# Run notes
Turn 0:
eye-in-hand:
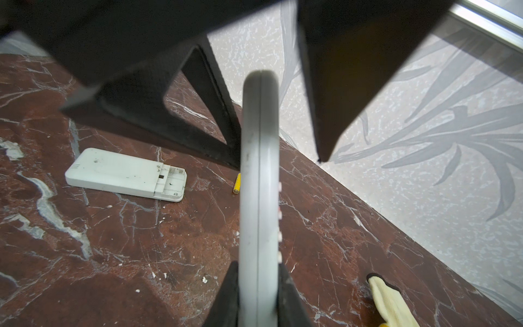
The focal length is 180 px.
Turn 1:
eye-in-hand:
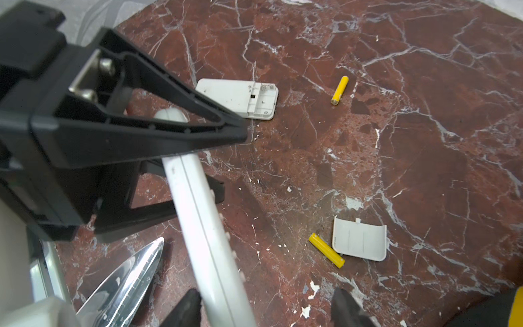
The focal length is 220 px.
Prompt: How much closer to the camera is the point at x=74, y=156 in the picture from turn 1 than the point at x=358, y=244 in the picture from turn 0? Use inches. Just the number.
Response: 11.3

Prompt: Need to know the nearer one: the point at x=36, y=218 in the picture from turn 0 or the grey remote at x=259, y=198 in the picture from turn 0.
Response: grey remote at x=259, y=198 in the picture from turn 0

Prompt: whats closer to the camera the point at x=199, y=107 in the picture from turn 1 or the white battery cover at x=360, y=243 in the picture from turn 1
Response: point at x=199, y=107 in the picture from turn 1

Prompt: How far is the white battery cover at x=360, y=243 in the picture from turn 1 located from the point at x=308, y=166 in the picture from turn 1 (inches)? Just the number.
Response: 4.1

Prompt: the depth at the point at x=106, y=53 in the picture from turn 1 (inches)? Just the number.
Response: 4.0

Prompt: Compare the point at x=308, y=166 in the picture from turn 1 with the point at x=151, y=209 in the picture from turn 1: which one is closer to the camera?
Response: point at x=151, y=209 in the picture from turn 1

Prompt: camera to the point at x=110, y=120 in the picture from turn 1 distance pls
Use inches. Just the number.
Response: 3.5

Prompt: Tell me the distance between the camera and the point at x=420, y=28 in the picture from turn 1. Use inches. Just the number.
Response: 14.0

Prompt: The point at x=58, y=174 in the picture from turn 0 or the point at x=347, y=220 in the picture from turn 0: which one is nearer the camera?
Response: point at x=58, y=174 in the picture from turn 0

